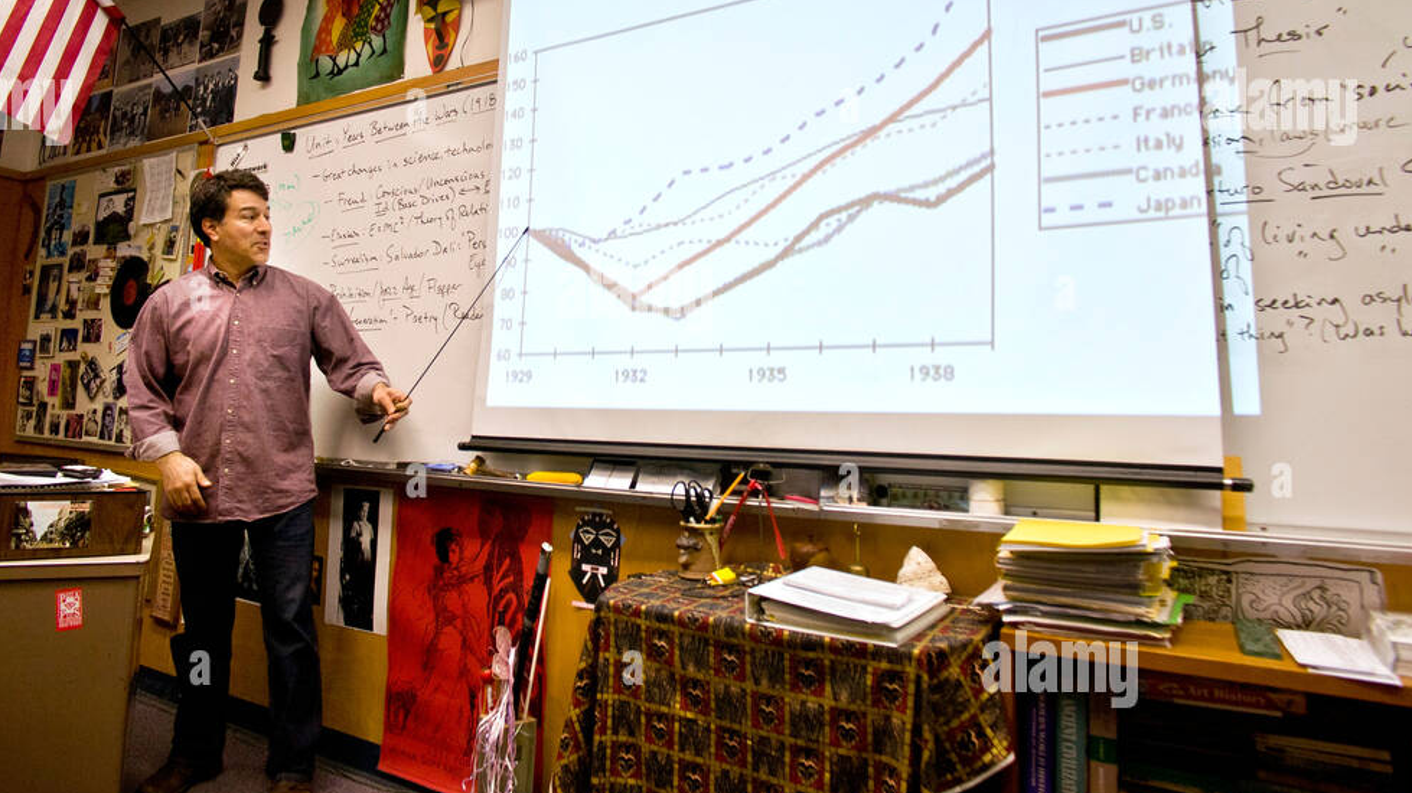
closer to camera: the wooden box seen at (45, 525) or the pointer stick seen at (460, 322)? The wooden box
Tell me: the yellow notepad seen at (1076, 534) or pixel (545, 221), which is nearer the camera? The yellow notepad seen at (1076, 534)
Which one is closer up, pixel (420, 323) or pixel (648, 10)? Pixel (648, 10)
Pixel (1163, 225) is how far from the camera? 186 centimeters
